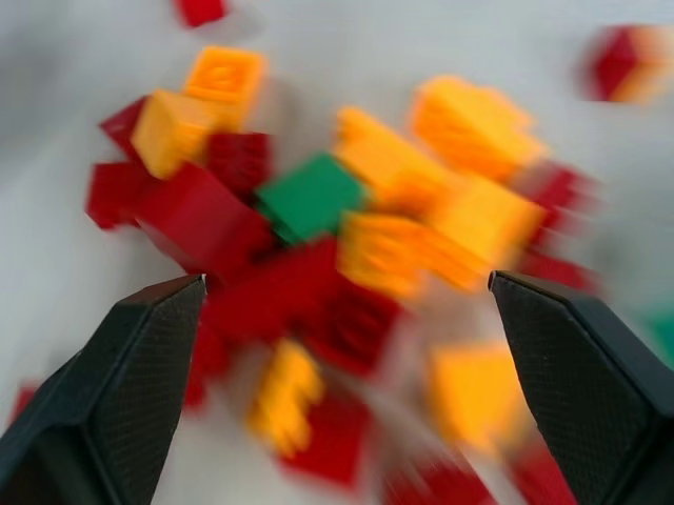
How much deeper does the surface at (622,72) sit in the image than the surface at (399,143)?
Approximately 3.3 cm.
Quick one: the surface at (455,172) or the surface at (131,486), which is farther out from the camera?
The surface at (455,172).
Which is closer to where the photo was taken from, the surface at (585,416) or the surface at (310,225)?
The surface at (585,416).
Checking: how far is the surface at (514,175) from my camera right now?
Approximately 17.2 cm.
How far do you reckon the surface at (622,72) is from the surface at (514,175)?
Approximately 9.8 cm.
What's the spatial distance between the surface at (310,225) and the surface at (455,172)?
Approximately 7.1 cm.
